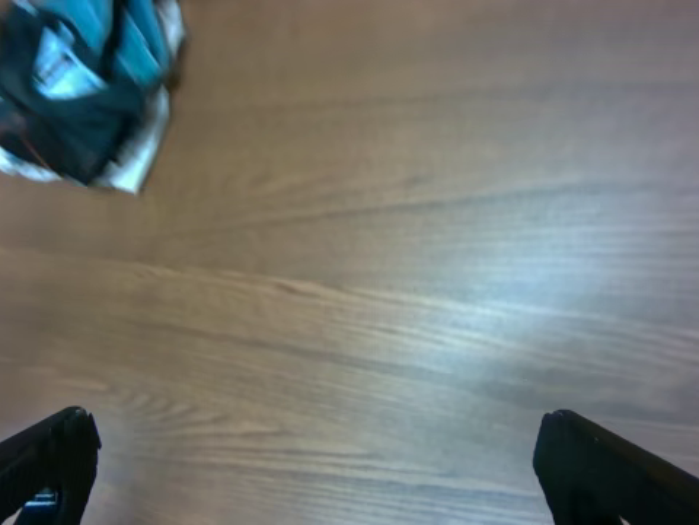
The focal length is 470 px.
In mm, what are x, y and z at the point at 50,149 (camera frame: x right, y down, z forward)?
(-375, -142, 562)

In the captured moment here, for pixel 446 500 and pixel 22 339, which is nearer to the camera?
pixel 446 500

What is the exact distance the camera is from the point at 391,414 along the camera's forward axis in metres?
0.477

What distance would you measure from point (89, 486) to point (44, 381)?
68.7 centimetres

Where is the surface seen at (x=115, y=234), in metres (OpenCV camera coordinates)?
(-0.321, -0.039, 0.626)

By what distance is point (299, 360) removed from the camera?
1.693 feet

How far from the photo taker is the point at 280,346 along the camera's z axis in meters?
0.526

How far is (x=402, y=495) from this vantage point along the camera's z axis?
0.464 meters

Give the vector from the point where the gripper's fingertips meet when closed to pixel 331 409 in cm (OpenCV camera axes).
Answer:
(-1.3, 12.0, 40.3)

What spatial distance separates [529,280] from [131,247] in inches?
19.23

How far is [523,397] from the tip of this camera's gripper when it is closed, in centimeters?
39.1

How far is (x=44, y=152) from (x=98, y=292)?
19.4cm

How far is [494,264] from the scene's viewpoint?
461mm

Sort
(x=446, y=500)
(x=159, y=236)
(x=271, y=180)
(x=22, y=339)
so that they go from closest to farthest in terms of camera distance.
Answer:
(x=446, y=500) → (x=271, y=180) → (x=159, y=236) → (x=22, y=339)

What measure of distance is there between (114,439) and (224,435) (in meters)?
0.171

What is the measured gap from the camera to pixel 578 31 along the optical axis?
460 millimetres

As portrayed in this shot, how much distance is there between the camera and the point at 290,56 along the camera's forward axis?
56.5 centimetres

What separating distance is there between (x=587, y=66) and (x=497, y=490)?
1.313 feet

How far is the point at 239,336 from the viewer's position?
0.544m

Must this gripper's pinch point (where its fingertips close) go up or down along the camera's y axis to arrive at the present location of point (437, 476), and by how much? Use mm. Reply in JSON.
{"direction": "down", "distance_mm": 168}

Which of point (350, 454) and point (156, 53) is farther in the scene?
point (156, 53)

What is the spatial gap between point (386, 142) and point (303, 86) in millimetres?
129

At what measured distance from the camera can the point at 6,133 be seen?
0.573 metres

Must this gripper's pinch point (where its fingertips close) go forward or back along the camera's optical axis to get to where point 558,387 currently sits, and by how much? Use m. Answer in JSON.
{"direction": "forward", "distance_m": 0.336}

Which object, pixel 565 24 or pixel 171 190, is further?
pixel 171 190

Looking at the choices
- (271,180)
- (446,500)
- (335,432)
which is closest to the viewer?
(446,500)

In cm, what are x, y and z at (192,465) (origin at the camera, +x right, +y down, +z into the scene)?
(-18.5, 24.0, 54.5)
